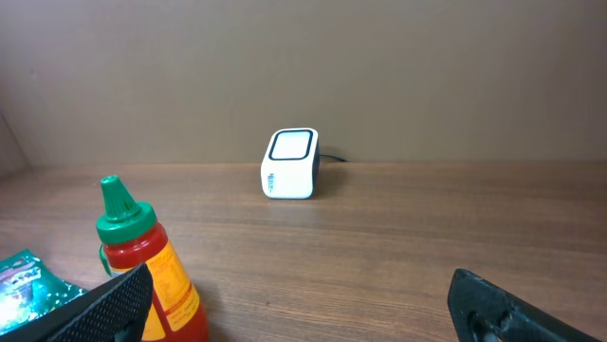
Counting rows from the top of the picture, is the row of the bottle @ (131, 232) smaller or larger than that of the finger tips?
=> The row number is smaller for the bottle @ (131, 232).
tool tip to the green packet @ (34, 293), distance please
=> approx 16.5 in
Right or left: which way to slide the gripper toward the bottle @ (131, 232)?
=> I'd say left.
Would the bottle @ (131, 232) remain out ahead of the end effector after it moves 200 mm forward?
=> No
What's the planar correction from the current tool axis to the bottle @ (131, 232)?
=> The gripper should go 4.7 in left and 2.3 in down.
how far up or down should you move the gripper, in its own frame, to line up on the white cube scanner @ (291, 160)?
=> Move 5.1 in down.
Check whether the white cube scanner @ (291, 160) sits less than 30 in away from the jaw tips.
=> Yes
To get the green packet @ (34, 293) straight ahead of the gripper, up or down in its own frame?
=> Go down.
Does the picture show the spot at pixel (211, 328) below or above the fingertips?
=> The spot at pixel (211, 328) appears below the fingertips in the picture.
